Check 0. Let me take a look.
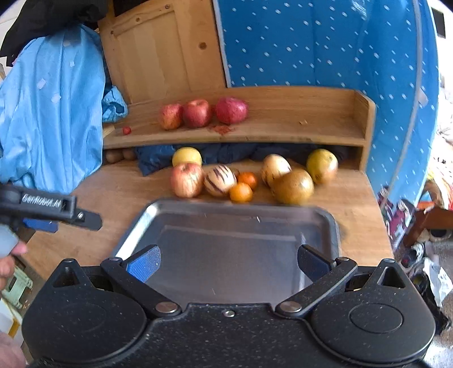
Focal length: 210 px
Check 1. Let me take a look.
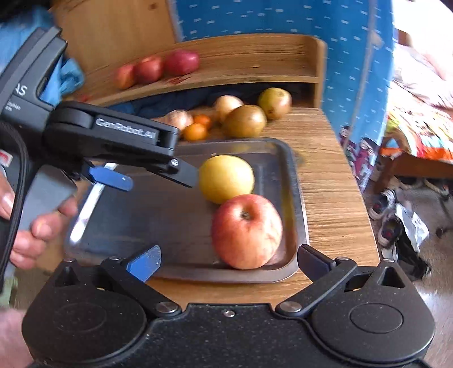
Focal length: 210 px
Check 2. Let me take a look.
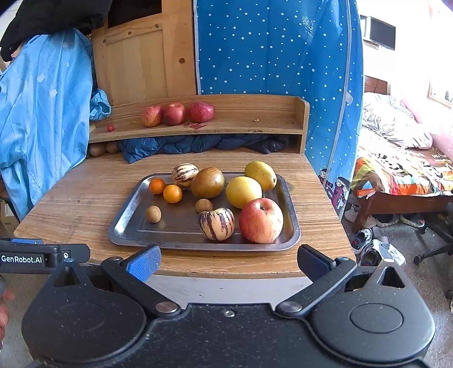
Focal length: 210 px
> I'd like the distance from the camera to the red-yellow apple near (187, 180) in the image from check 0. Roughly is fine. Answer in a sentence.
Its depth is about 34 cm.
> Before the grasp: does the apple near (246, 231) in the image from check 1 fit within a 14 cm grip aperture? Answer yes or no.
yes
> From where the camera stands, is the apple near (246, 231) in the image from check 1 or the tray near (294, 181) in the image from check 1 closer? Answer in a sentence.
The apple is the nearer one.
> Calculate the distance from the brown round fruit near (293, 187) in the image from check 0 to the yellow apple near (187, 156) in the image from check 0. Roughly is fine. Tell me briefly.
21 cm or so.
